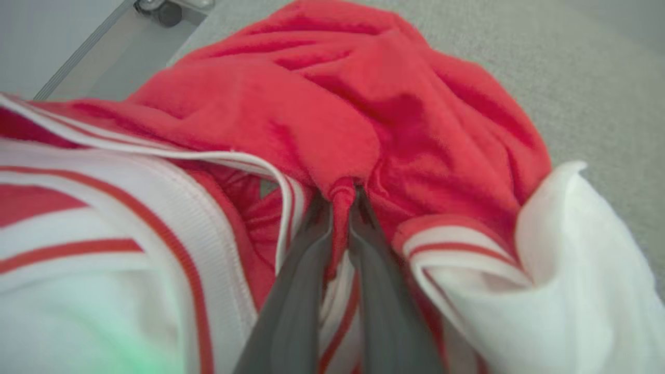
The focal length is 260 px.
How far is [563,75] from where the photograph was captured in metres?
0.14

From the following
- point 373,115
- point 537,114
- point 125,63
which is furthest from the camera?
point 125,63

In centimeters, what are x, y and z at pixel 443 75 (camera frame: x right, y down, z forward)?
(4.5, -4.2, 10.1)

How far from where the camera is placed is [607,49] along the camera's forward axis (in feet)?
0.48

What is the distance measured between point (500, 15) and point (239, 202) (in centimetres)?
18.4

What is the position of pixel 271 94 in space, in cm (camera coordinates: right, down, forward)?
(-2.2, -3.0, 9.2)

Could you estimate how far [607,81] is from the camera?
13.7cm

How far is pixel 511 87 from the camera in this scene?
0.430 feet

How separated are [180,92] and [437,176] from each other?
10.1 cm

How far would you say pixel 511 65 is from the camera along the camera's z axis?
5.35 inches

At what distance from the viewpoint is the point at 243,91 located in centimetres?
9.1

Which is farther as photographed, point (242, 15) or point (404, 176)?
point (242, 15)

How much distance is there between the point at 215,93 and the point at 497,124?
0.361 ft

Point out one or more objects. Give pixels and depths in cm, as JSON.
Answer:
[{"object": "garment", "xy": [337, 104], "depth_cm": 9.6}]

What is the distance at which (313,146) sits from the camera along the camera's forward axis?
9.0 cm

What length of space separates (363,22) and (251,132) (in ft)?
0.23

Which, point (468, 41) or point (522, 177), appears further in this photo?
point (468, 41)

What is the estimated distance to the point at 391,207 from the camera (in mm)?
95
